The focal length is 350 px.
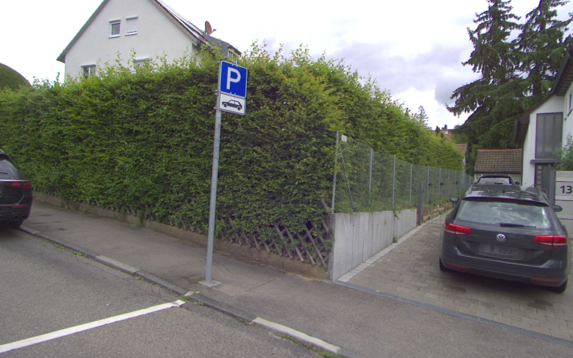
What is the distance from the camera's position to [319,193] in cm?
554

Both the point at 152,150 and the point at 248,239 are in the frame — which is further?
the point at 152,150

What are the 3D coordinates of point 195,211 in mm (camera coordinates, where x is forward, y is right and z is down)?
(6850, -1759, 611)

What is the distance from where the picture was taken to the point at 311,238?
5526 millimetres

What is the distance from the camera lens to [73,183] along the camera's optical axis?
9265 millimetres

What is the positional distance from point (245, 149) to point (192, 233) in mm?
2093

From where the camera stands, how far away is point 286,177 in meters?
5.74

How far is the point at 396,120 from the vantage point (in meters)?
10.9

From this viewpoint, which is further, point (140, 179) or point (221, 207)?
point (140, 179)

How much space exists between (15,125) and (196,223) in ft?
26.3

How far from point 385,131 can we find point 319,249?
18.4 ft

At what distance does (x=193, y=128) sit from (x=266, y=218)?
2.26 metres

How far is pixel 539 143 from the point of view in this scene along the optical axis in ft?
61.4

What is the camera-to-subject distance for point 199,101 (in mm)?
6614

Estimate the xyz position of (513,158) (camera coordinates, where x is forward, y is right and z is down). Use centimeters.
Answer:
(2762, 1792, -154)

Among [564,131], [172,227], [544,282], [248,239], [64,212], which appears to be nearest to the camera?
[544,282]

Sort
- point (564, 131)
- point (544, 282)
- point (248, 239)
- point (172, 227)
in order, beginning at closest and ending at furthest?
point (544, 282) < point (248, 239) < point (172, 227) < point (564, 131)

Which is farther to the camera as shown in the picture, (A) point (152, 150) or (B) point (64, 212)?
(B) point (64, 212)

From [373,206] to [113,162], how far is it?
6228mm

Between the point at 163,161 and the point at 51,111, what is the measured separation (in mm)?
4470

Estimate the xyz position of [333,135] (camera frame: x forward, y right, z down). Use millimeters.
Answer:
(5785, 780, -688)

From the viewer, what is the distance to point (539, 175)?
61.9 ft

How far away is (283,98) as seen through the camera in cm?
599
